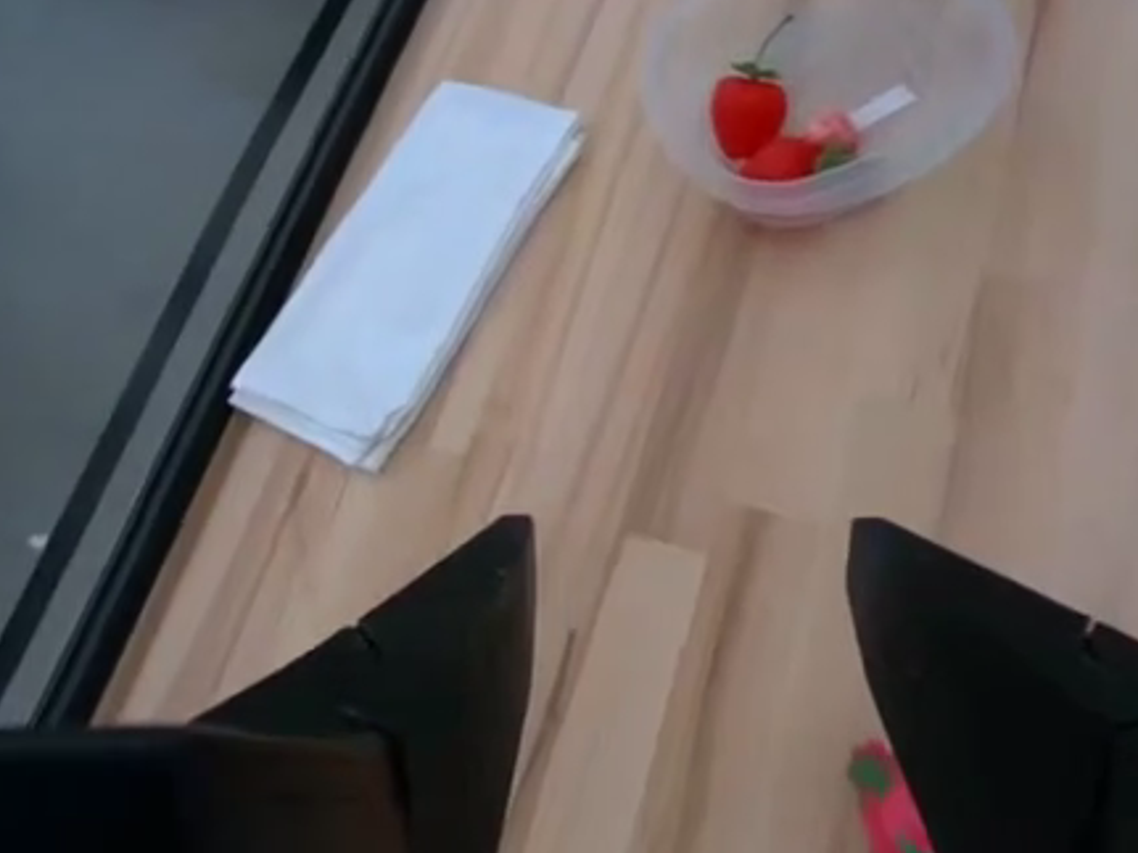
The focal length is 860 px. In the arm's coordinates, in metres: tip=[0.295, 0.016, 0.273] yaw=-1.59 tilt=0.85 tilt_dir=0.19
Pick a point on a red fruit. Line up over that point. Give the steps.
Red fruit: pixel (748, 101)
Going straight down, the gripper lands at: (799, 764)
Gap right in the picture ≈ 0.007 m, after correcting for the viewing angle (in raw pixels, the point is left of the landing spot)
Gap up in the picture ≈ 0.308 m
Picture right, in the arm's axes = (cos(yaw), sin(yaw)) = (cos(-1.59), sin(-1.59)) = (-0.019, -1.000)
Picture up, in the arm's axes = (-sin(yaw), cos(yaw)) = (1.000, -0.019)
Move = gap right · picture right + gap up · picture up = 0.007 · (-0.019, -1.000) + 0.308 · (1.000, -0.019) = (0.308, -0.013) m
Target = tip + move = (0.295, 0.016) + (0.308, -0.013) = (0.603, 0.003) m
Length of the move = √(0.308² + (-0.013)²) = 0.308 m
Lined up to begin with (within 0.02 m)? 0.308 ≥ 0.02, so no
